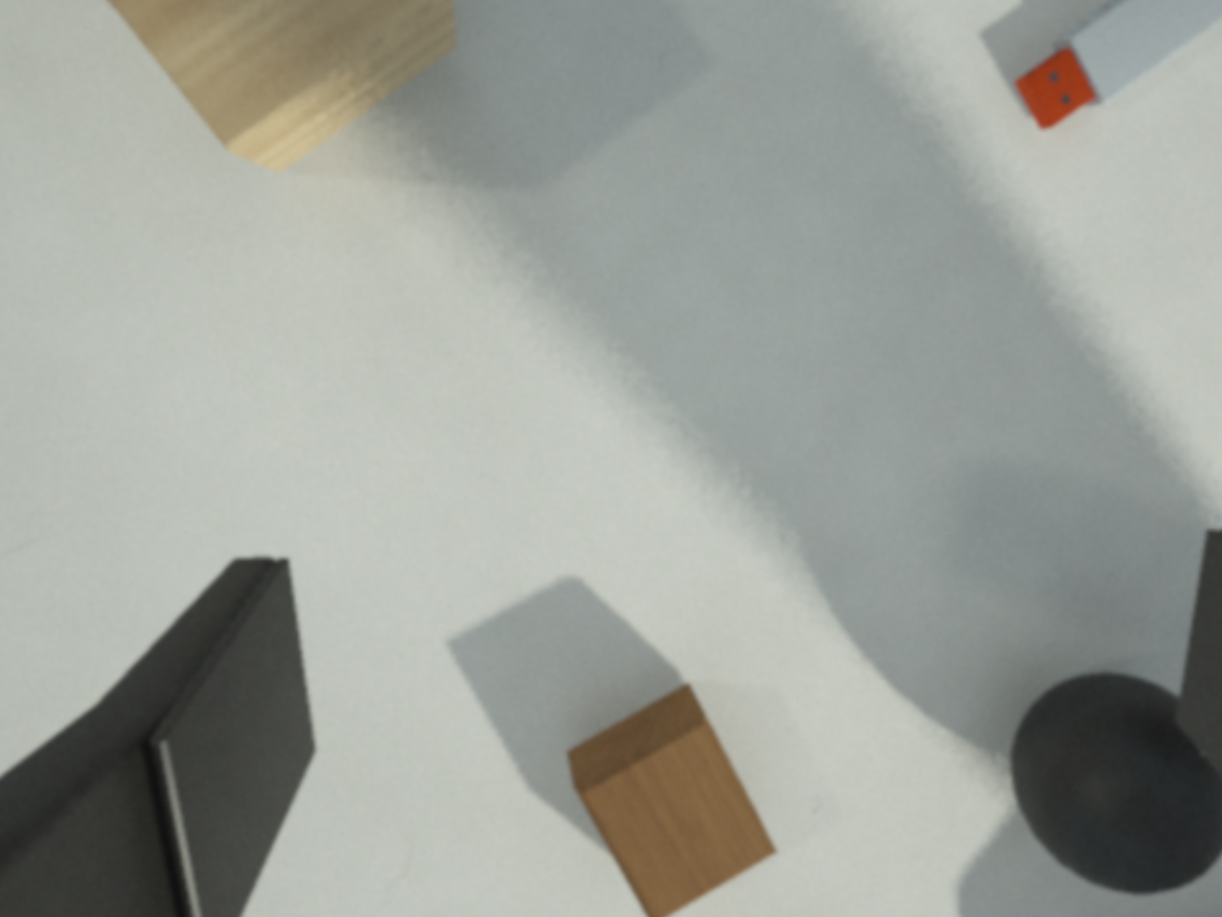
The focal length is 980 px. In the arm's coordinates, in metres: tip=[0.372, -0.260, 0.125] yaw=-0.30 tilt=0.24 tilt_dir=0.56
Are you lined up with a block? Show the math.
Block: pixel (668, 805)
Going straight down, the gripper lands at: (612, 449)
Offset right in the picture ≈ 0.006 m
Offset up in the picture ≈ -0.068 m
Picture right, in the arm's axes = (cos(yaw), sin(yaw)) = (cos(-0.30), sin(-0.30)) = (0.955, -0.296)
Picture up, in the arm's axes = (-sin(yaw), cos(yaw)) = (0.296, 0.955)
Move = offset right × picture right + offset up × picture up = 0.006 × (0.955, -0.296) + (-0.068) × (0.296, 0.955) = (-0.014, -0.067) m
Target = tip + move = (0.372, -0.260) + (-0.014, -0.067) = (0.358, -0.327) m
Distance to move = √((-0.014)² + (-0.067)²) = 0.068 m
Lined up (within 0.02 m)? 0.068 ≥ 0.02, so no
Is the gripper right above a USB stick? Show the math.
USB stick: pixel (1128, 37)
Going straight down, the gripper lands at: (612, 449)
Offset right in the picture ≈ 0.109 m
Offset up in the picture ≈ 0.081 m
Picture right, in the arm's axes = (cos(yaw), sin(yaw)) = (cos(-0.30), sin(-0.30)) = (0.955, -0.296)
Picture up, in the arm's axes = (-sin(yaw), cos(yaw)) = (0.296, 0.955)
Move = offset right × picture right + offset up × picture up = 0.109 × (0.955, -0.296) + 0.081 × (0.296, 0.955) = (0.128, 0.045) m
Target = tip + move = (0.372, -0.260) + (0.128, 0.045) = (0.500, -0.215) m
Distance to move = √(0.128² + 0.045²) = 0.136 m
Lined up (within 0.02 m)? 0.136 ≥ 0.02, so no
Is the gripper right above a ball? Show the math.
Ball: pixel (1120, 784)
Going straight down, the gripper lands at: (612, 449)
Offset right in the picture ≈ 0.091 m
Offset up in the picture ≈ -0.063 m
Picture right, in the arm's axes = (cos(yaw), sin(yaw)) = (cos(-0.30), sin(-0.30)) = (0.955, -0.296)
Picture up, in the arm's axes = (-sin(yaw), cos(yaw)) = (0.296, 0.955)
Move = offset right × picture right + offset up × picture up = 0.091 × (0.955, -0.296) + (-0.063) × (0.296, 0.955) = (0.068, -0.087) m
Target = tip + move = (0.372, -0.260) + (0.068, -0.087) = (0.440, -0.347) m
Distance to move = √(0.068² + (-0.087)²) = 0.110 m
Lined up (within 0.02 m)? 0.110 ≥ 0.02, so no
